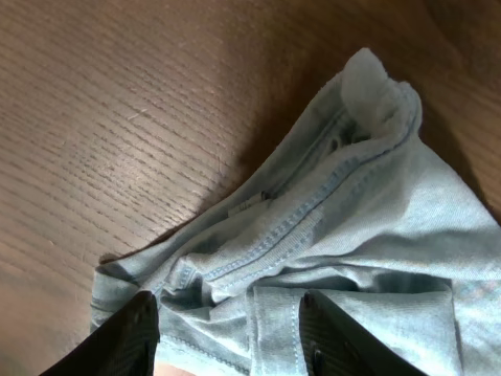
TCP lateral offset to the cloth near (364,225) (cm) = right: 5.1
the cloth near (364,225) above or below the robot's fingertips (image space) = above
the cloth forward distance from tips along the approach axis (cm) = 3.7
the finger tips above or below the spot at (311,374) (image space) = above
